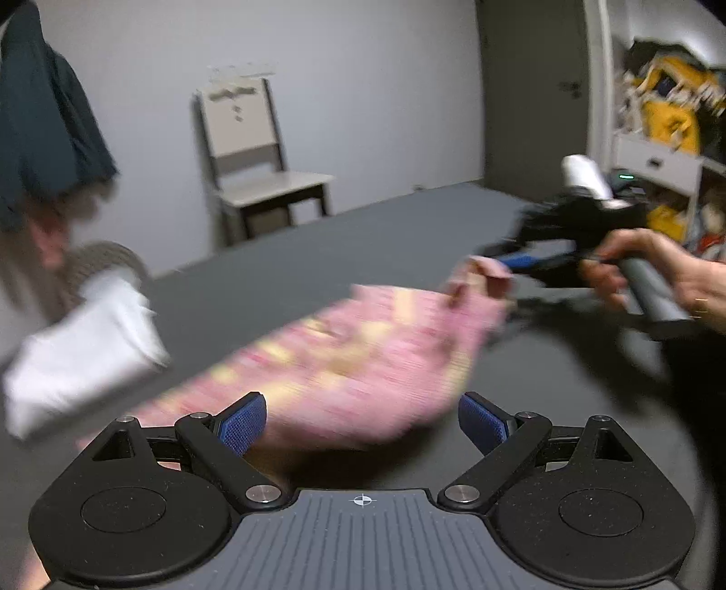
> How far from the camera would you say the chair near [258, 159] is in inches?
57.7
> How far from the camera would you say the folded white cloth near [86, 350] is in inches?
12.0
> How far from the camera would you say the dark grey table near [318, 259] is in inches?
20.2
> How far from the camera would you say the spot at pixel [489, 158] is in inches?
92.9
